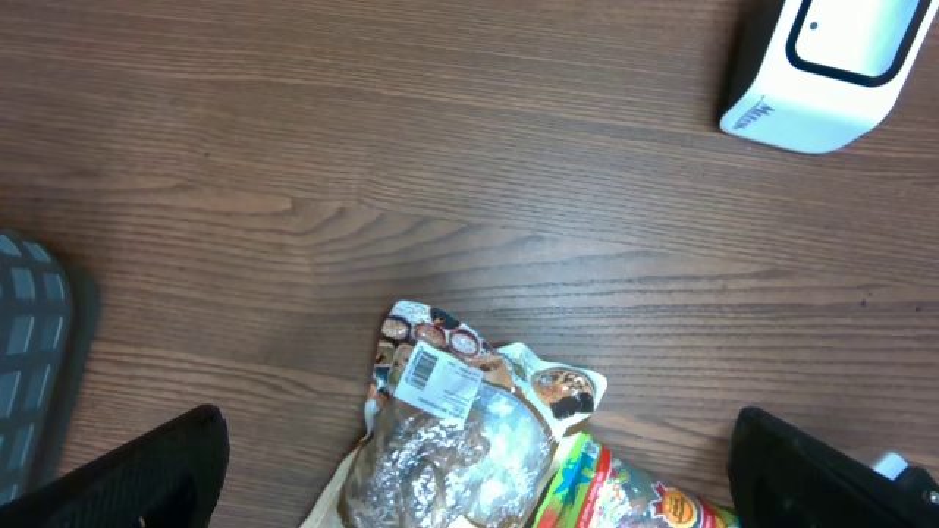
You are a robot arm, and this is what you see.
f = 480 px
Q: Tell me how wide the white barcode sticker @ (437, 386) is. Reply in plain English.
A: Side to side, the width of the white barcode sticker @ (437, 386) is about 48 mm.
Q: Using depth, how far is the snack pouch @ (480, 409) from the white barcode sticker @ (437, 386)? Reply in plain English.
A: The Euclidean distance from the snack pouch @ (480, 409) to the white barcode sticker @ (437, 386) measures 31 mm.
